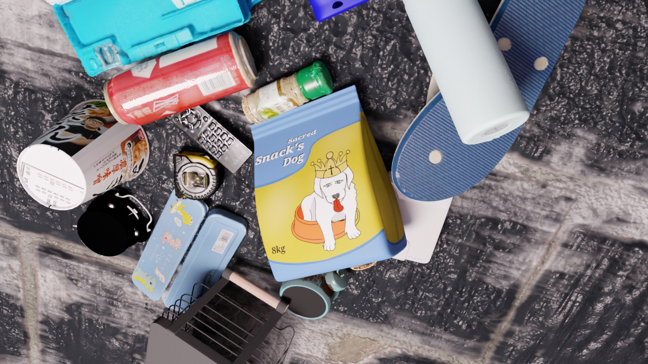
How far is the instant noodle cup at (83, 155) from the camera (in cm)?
59.8
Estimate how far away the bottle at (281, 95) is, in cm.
56.3
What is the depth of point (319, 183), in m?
0.522
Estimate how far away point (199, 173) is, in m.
0.611
